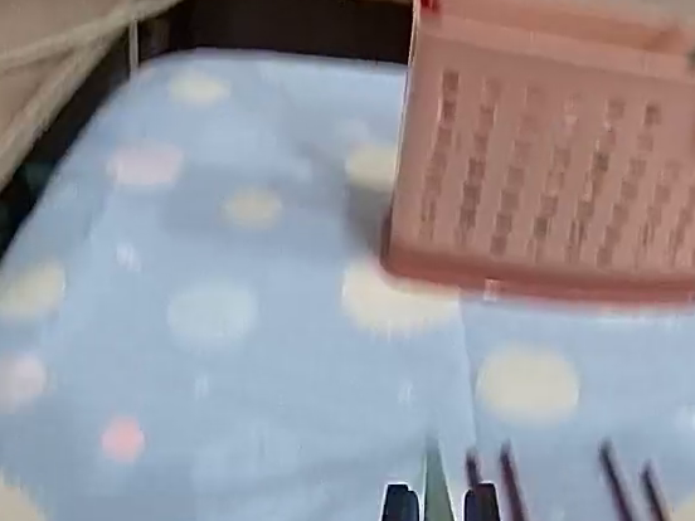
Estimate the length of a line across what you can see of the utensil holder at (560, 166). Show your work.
Actual span ≈ 15.5 cm
Edge pixels: (558, 300), (600, 9)
Span in the image = √((600 - 558)² + (300 - 9)²) = 294 px
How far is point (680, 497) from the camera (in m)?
0.334
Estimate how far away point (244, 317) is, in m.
0.374
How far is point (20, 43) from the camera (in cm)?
42.1
